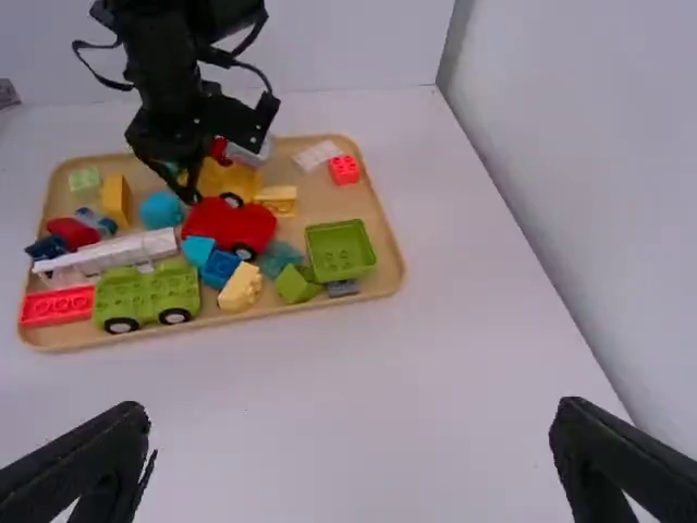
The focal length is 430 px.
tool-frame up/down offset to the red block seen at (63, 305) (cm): down 13.8
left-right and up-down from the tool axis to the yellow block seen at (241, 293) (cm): left 10.6 and down 13.0
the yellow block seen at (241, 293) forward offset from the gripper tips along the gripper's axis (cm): 28.8
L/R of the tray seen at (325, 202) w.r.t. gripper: left
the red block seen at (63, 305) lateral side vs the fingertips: left
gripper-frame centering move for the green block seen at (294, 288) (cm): left 5.7 and down 13.2
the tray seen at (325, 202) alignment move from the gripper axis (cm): left 3.3 and down 8.6
